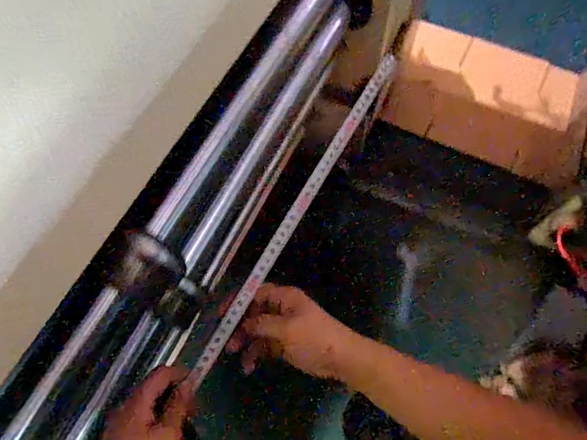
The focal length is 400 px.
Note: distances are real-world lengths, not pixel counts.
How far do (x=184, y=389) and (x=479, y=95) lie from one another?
182.9cm

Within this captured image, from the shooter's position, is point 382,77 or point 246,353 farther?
point 382,77

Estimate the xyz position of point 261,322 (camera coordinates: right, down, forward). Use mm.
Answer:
(-32, 101, 396)

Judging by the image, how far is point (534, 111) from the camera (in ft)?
5.71

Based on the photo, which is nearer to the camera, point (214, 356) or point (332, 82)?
point (214, 356)

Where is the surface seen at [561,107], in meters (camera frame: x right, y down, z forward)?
(1.115, -0.468, 1.677)

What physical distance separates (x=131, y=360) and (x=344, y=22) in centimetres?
73.5

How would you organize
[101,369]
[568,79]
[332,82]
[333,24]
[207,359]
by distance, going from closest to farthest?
[207,359], [101,369], [333,24], [332,82], [568,79]

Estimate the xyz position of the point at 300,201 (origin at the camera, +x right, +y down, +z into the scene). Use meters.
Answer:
(0.008, -0.019, 0.417)

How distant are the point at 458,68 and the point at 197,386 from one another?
1.82m

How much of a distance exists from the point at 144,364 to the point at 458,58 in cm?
178.7

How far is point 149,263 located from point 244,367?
0.17 meters

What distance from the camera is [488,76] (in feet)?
5.71

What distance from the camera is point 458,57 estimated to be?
5.744 feet

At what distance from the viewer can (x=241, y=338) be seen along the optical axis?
0.39 m

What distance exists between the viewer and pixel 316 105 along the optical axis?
2.910 feet

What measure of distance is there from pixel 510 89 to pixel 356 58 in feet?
3.86

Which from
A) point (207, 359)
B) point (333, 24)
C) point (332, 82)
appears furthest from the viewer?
point (332, 82)

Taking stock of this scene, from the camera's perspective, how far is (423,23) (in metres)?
1.70

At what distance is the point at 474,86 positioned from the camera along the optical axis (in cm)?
177.7

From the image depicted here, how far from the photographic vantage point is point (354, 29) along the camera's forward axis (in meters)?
0.86

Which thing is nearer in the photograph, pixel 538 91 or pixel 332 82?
pixel 332 82

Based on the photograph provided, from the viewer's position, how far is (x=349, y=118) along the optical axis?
43.6cm
